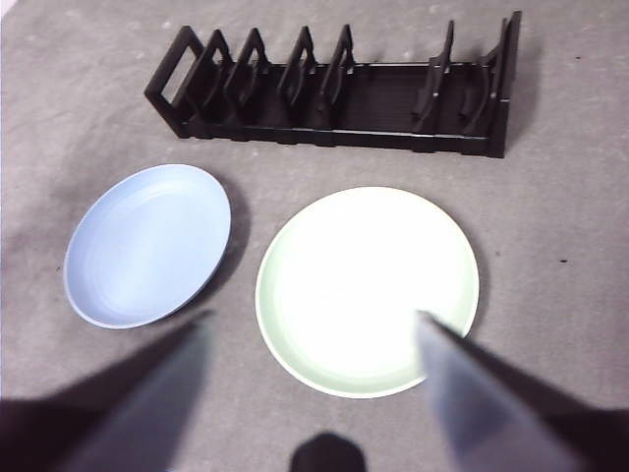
- axial distance tip to the plate at pixel (368, 256): 0.281 m
- the plate at pixel (368, 256) left/right of gripper: right
- fingers to the rack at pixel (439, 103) forward along the tool axis: 0.389 m
- finger alignment to the rack: right: 0.129 m; up: 0.030 m
